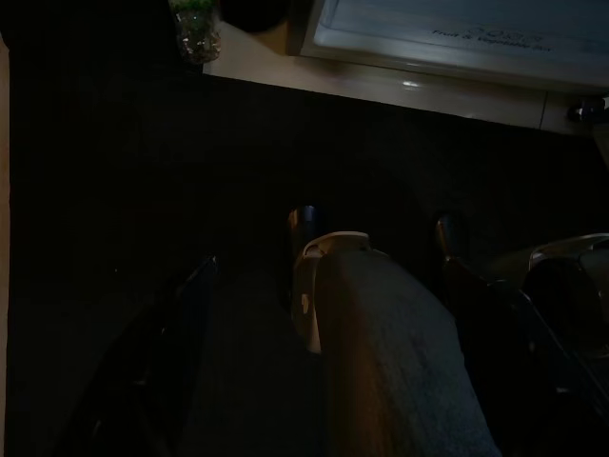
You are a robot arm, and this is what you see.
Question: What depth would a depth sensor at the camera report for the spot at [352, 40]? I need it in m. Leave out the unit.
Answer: 0.546

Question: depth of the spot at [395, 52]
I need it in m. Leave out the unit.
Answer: 0.558

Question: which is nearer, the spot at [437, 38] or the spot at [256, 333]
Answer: spot at [437, 38]

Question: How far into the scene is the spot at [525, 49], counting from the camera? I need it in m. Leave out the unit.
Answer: 0.525

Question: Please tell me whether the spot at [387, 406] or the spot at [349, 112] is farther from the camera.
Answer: spot at [349, 112]

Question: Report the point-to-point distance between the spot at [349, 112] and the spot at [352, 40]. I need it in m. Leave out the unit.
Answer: 0.135

